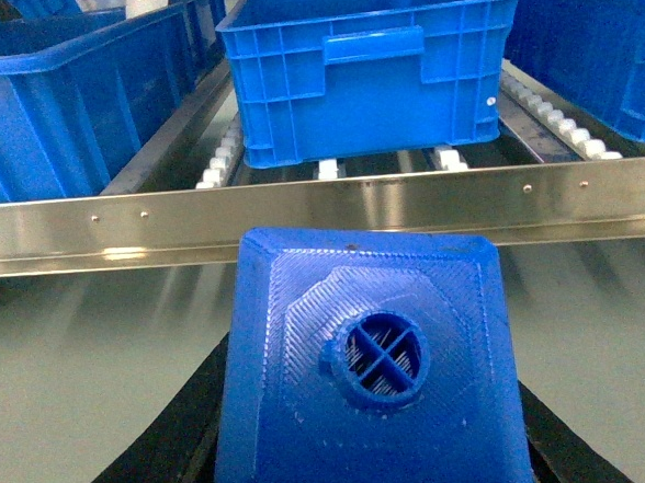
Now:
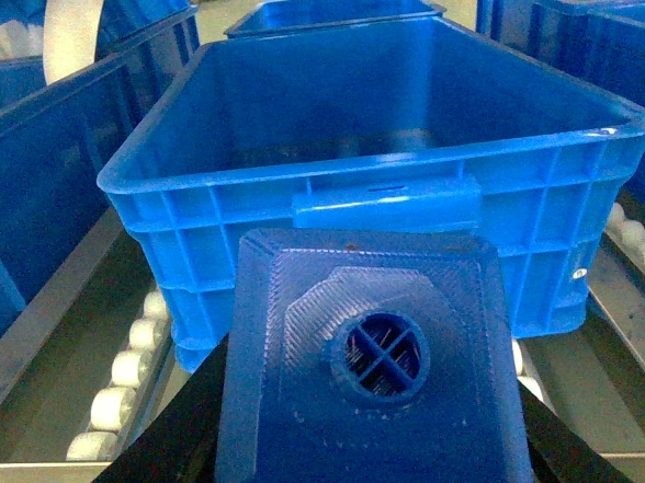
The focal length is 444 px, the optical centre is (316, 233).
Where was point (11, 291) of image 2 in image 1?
[133, 136]
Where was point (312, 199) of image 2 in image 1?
[333, 36]
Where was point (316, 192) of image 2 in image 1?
[335, 34]
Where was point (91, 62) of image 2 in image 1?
[166, 5]
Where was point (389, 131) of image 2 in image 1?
hidden
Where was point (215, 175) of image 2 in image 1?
[280, 22]
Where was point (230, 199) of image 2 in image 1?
[289, 38]
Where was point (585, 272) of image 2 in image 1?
[494, 100]
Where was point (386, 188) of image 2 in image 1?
[373, 30]
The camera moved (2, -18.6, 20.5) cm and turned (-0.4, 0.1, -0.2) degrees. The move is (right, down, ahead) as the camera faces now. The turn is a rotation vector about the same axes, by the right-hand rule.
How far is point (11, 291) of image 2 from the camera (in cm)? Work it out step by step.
In image 1: (133, 136)
Lens distortion: small
Without the rotation = (133, 136) rotated by (0.4, -0.1, 0.2) degrees = (132, 132)
Parallax in y = 132 - 291 = -159 px
Pixels from centre = 132 - 233 = -101 px
Depth = (focal length · move down - pixels from centre · move ahead) / parallax = (444 · (-18.6) - (-101) · 20.5) / (-159) = (-8258.4 - (-2070.5)) / (-159) = -6187.9 / (-159) = 38.9 cm
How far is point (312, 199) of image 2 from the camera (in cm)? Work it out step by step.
In image 1: (333, 36)
Lens distortion: small
Without the rotation = (333, 36) rotated by (0.4, -0.1, 0.2) degrees = (333, 32)
Parallax in y = 32 - 199 = -167 px
Pixels from centre = 32 - 233 = -201 px
Depth = (focal length · move down - pixels from centre · move ahead) / parallax = (444 · (-18.6) - (-201) · 20.5) / (-167) = (-8258.4 - (-4120.5)) / (-167) = -4137.9 / (-167) = 24.8 cm
